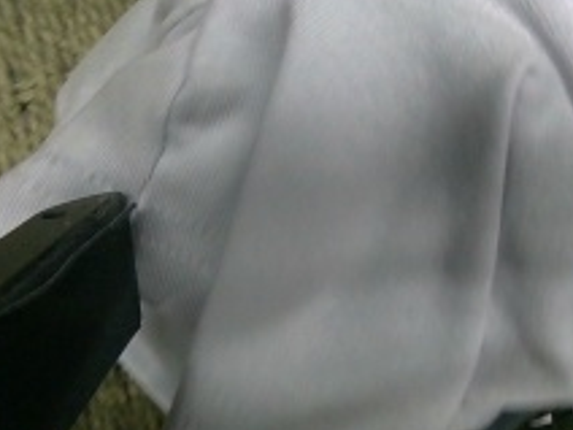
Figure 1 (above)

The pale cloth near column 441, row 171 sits 3.0 in from the camera.
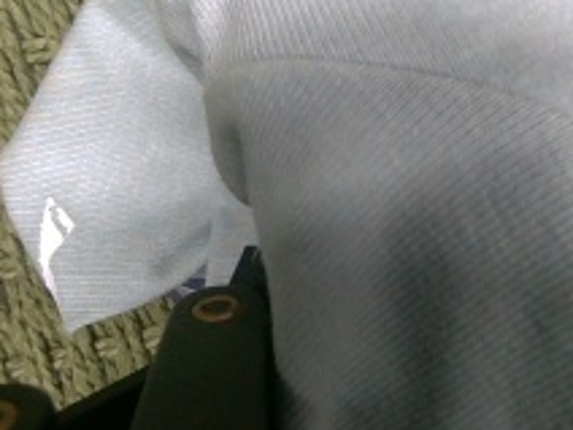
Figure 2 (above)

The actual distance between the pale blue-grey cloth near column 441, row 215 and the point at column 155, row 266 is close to 3.4 in.
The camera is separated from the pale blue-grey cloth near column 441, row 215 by 2.4 in.
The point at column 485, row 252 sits 2.4 in from the camera.
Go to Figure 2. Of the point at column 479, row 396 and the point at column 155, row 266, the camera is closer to the point at column 479, row 396.
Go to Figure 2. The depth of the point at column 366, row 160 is 2.6 in.
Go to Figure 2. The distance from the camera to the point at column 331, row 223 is 2.7 in.
